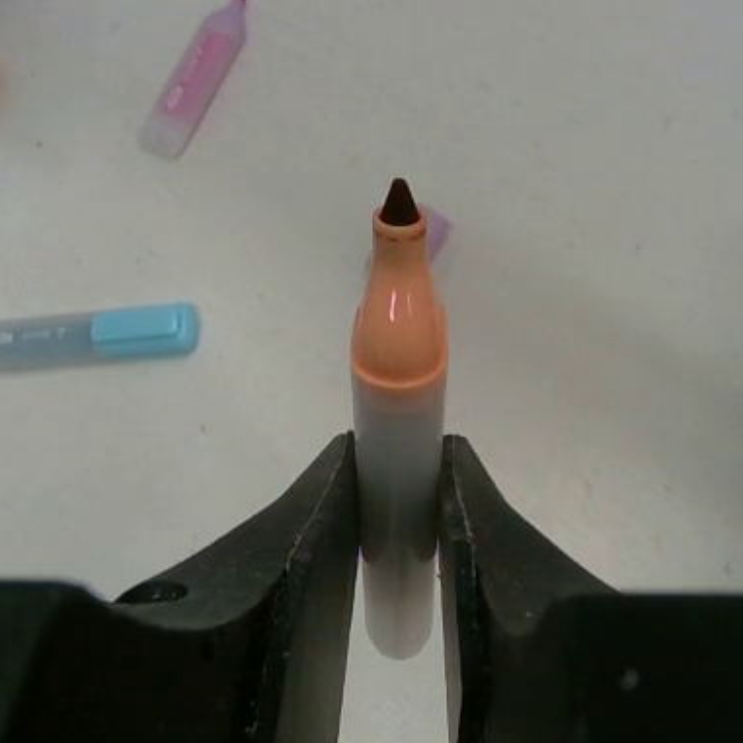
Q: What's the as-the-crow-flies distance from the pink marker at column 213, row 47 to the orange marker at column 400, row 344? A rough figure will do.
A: 35cm.
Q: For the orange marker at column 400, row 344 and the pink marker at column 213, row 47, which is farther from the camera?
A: The pink marker.
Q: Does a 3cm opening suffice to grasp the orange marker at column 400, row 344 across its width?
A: Yes.
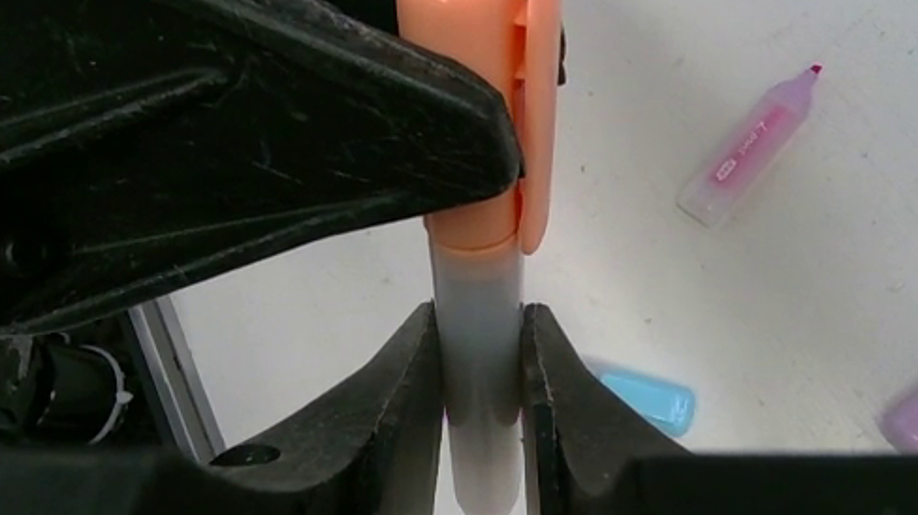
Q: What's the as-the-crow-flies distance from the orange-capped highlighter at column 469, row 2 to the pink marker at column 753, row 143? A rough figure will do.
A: 32cm.
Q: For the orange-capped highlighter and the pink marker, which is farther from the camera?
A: The pink marker.
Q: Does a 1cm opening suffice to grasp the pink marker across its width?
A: No.
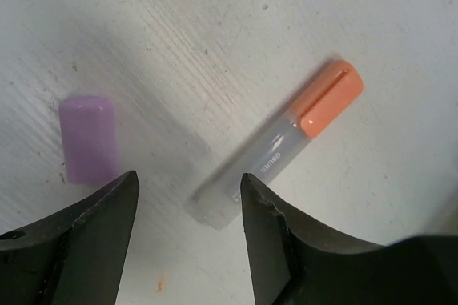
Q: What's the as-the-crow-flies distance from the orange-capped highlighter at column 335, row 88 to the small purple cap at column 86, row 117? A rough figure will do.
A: 13cm.
